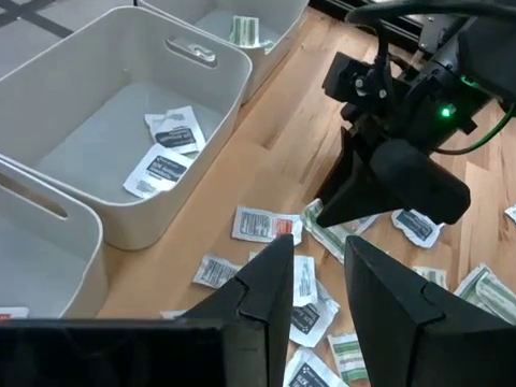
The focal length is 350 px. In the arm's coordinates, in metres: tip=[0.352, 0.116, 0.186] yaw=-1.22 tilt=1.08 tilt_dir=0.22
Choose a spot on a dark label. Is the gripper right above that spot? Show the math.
Dark label: pixel (304, 315)
Spot straight below the gripper: below the picture
Gap right in the picture ≈ 0.040 m
Gap up in the picture ≈ 0.052 m
Picture right, in the arm's axes = (cos(yaw), sin(yaw)) = (cos(-1.22), sin(-1.22)) = (0.344, -0.939)
Picture up, in the arm's axes = (-sin(yaw), cos(yaw)) = (0.939, 0.344)
Move = gap right × picture right + gap up × picture up = 0.040 × (0.344, -0.939) + 0.052 × (0.939, 0.344) = (0.063, -0.020) m
Target = tip + move = (0.352, 0.116) + (0.063, -0.020) = (0.415, 0.096) m
Distance to move = √(0.063² + (-0.020)²) = 0.066 m
Lined up (within 0.02 m)? 0.066 ≥ 0.02, so no
